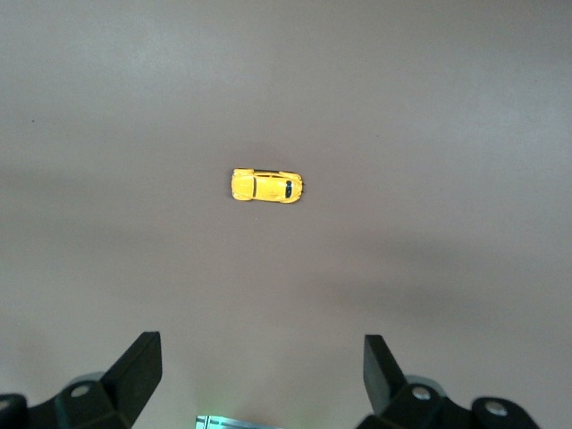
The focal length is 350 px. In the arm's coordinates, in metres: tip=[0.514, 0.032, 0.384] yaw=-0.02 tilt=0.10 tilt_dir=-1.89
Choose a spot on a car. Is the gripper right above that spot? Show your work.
Car: pixel (267, 186)
Where the gripper would land: (285, 203)
Gap right in the image: about -0.025 m
Gap up in the image: about 0.031 m
Image right, in the arm's axes = (cos(yaw), sin(yaw)) = (cos(-0.02), sin(-0.02)) = (1.000, -0.020)
Image up, in the arm's axes = (-sin(yaw), cos(yaw)) = (0.020, 1.000)
Move = gap right * image right + gap up * image up = -0.025 * (1.000, -0.020) + 0.031 * (0.020, 1.000) = (-0.024, 0.032) m
New position = tip + move = (0.514, 0.032) + (-0.024, 0.032) = (0.490, 0.064) m
Length of the move = sqrt((-0.024)^2 + 0.032^2) = 0.040 m
Lined up (within 0.02 m)? 0.040 >= 0.02, so no
